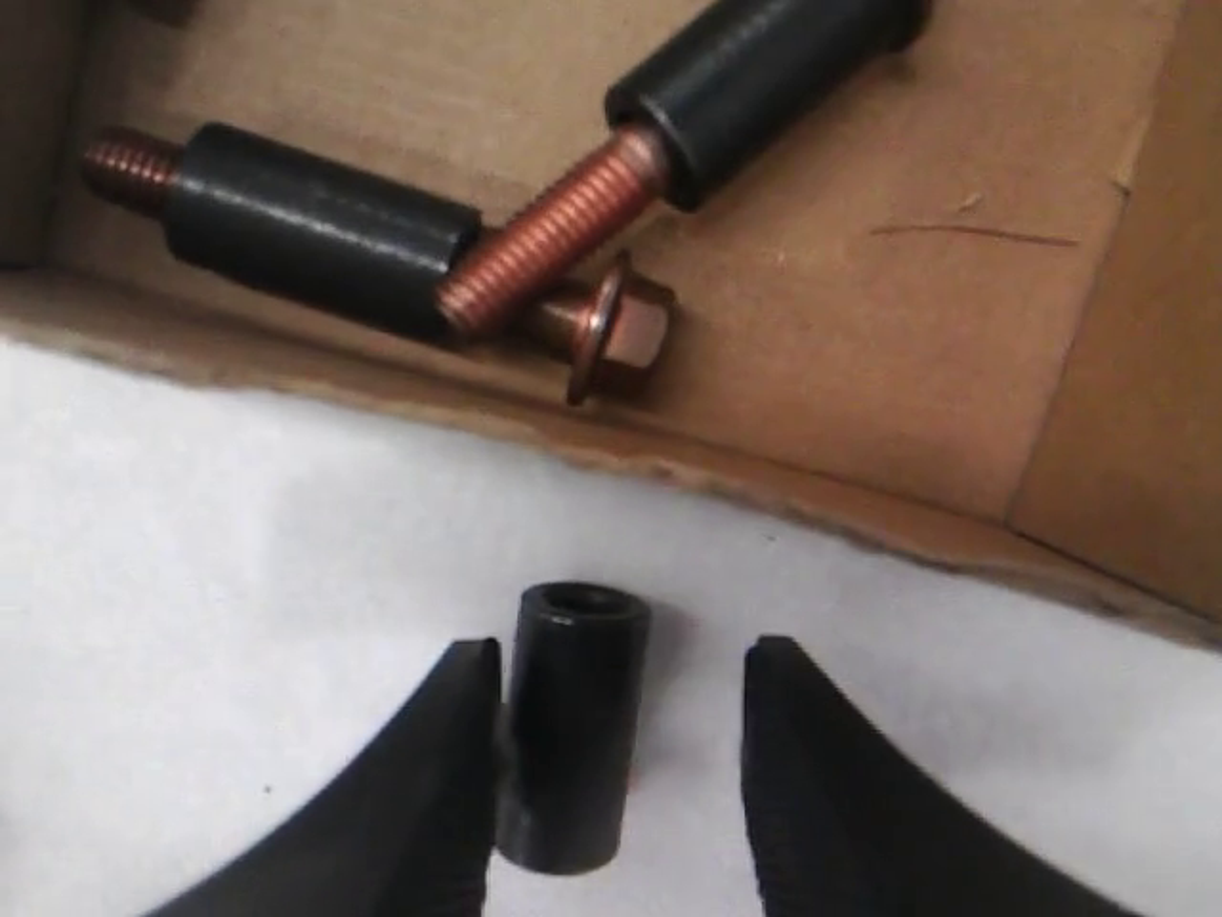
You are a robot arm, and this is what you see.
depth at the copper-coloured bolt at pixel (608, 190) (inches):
4.6
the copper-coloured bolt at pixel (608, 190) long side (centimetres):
3.4
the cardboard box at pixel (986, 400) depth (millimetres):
143
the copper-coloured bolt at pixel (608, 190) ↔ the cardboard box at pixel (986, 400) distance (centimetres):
6.8
